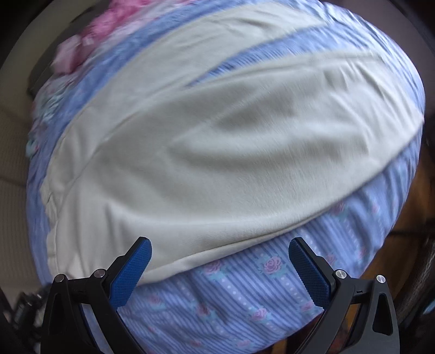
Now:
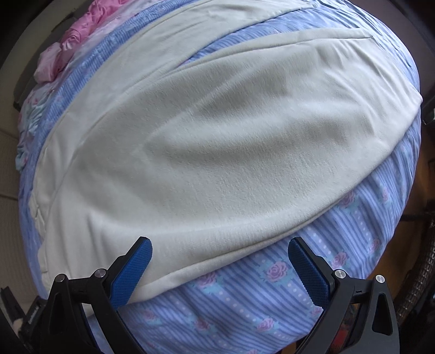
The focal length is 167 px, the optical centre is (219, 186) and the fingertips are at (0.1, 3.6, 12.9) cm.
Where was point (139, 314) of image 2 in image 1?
[144, 298]
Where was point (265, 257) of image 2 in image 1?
[263, 252]
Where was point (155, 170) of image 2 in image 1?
[176, 171]
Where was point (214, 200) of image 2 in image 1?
[224, 200]
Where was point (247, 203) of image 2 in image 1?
[252, 204]
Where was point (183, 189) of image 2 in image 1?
[199, 189]
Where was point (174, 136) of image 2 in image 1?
[194, 143]
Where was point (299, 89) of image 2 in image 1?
[304, 111]
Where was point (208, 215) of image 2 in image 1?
[219, 212]
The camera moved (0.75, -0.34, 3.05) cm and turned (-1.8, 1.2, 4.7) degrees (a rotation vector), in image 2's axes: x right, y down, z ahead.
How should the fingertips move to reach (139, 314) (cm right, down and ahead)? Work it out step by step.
Same point in image 1: (144, 298)
Lens distortion: too large to triangulate
Depth by eye ≈ 14.2 cm
Right of the camera ≈ -9.9 cm
Down from the camera ≈ 15.6 cm
From the fingertips = (right, down, depth) - fingertips = (-9.9, 15.6, 14.2) - (0.1, 3.6, 12.9) = (-10.0, 12.0, 1.3) cm
Would closing now pinch that exact spot? no
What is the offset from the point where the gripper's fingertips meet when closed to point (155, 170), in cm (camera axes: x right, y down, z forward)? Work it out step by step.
Same point in image 1: (176, 171)
Lens distortion: too large to triangulate
Depth by eye ≈ 15.4 cm
Right of the camera ≈ -6.2 cm
Down from the camera ≈ -1.6 cm
From the fingertips = (right, down, depth) - fingertips = (-6.2, -1.6, 15.4) - (0.1, 3.6, 12.9) = (-6.3, -5.2, 2.5) cm
Would closing now pinch that exact spot? no
